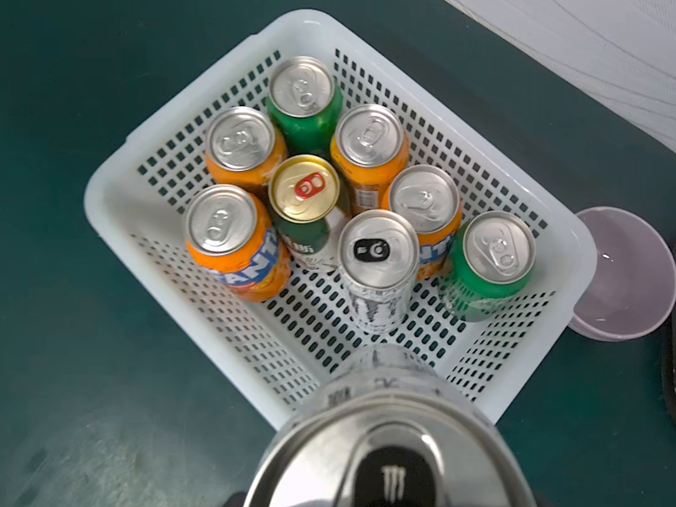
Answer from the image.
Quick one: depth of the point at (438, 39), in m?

0.537 m.

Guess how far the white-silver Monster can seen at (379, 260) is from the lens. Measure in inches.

10.8 in.

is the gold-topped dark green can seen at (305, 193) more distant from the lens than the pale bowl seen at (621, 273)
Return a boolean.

False

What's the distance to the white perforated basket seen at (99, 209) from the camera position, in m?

0.351 m.

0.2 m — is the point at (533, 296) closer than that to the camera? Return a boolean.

False

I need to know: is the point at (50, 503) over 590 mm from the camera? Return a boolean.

False

